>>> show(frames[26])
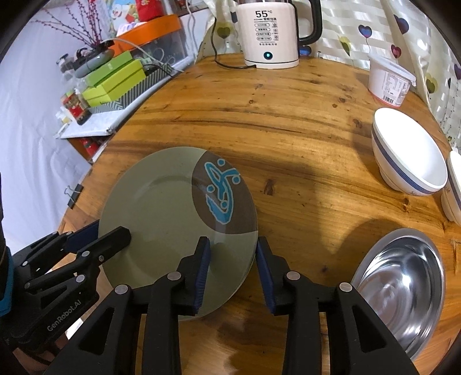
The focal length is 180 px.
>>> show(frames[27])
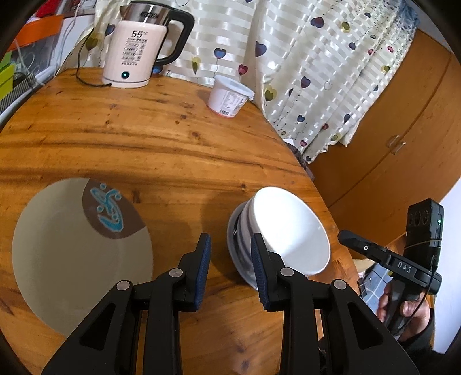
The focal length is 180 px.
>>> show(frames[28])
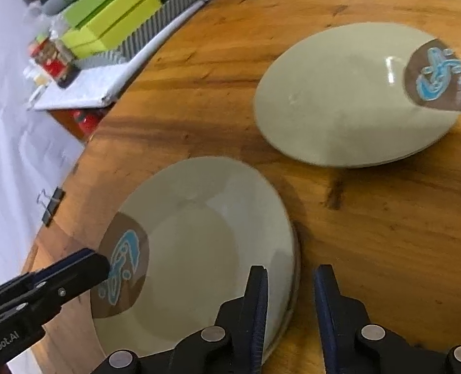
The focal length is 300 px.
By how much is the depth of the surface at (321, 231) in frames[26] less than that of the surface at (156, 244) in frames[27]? 31 millimetres.
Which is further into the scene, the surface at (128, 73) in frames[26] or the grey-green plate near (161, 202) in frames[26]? The surface at (128, 73) in frames[26].
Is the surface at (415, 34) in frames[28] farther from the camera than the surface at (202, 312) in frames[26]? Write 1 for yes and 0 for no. 1
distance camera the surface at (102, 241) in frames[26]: 111 millimetres.
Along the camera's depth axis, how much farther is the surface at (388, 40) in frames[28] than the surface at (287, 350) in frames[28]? 57 millimetres.
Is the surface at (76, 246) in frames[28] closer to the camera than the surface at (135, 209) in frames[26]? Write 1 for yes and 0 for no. 0
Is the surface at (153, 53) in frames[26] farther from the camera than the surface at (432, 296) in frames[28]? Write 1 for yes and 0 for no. 1
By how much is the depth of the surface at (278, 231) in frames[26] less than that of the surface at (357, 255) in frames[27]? 640 millimetres.
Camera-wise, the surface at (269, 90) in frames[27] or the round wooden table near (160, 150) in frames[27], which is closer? The round wooden table near (160, 150) in frames[27].
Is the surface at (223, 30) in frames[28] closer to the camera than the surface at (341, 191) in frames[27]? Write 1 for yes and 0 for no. 1
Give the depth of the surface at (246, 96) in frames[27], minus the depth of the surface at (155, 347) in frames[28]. 248 millimetres.
